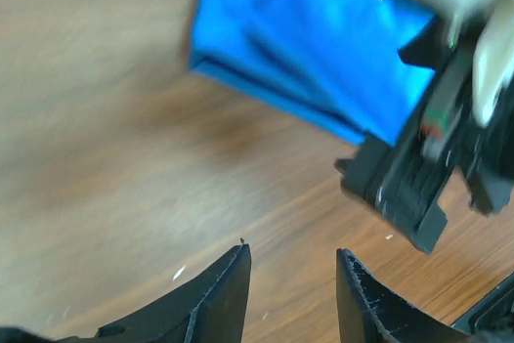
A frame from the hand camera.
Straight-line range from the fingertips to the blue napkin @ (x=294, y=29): 7.9 in.
